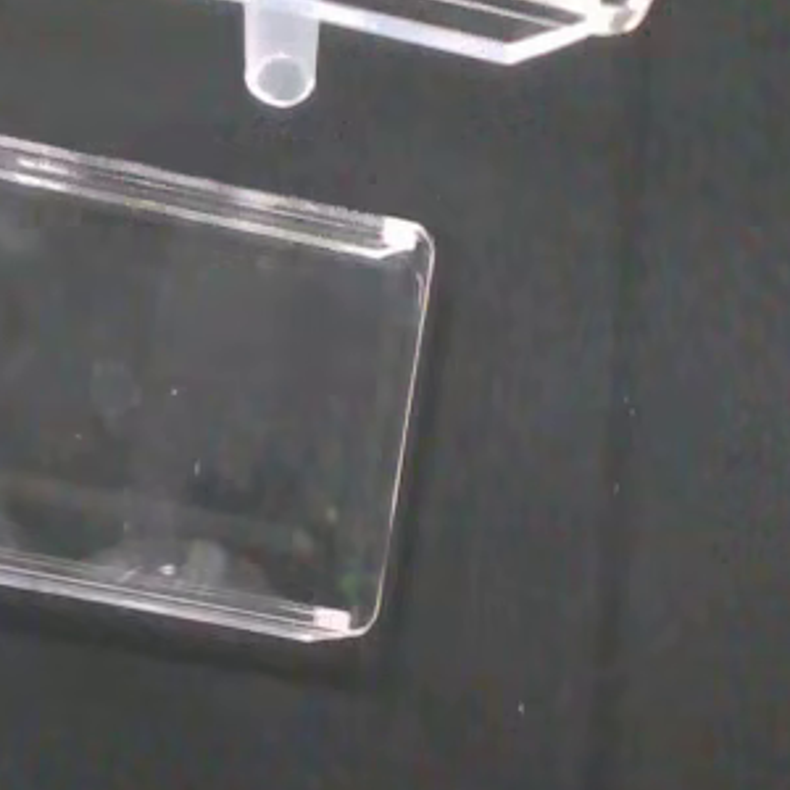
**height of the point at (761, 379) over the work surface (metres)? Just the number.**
0.00

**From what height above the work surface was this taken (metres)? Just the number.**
0.31

